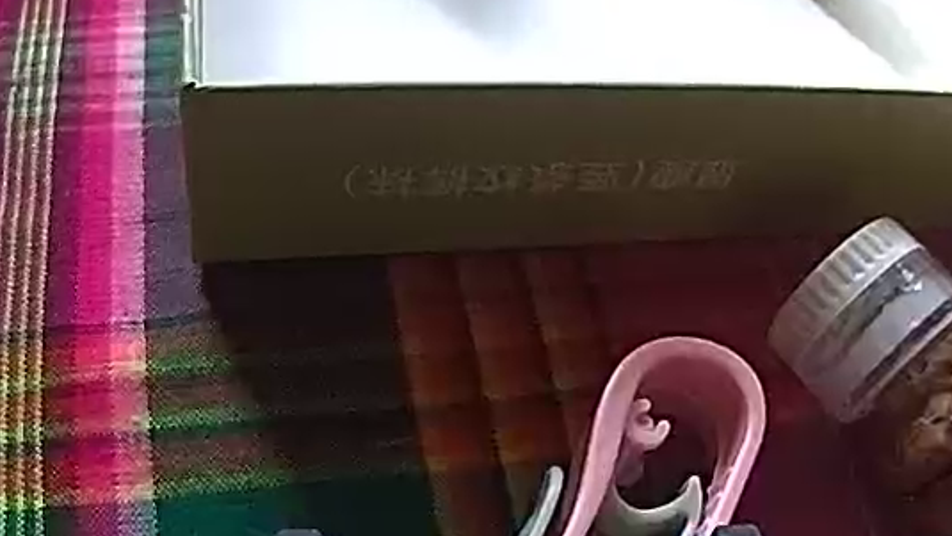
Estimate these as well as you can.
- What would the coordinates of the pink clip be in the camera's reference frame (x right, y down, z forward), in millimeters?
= (20, 29, 143)
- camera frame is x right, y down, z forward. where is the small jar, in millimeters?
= (51, 5, 148)
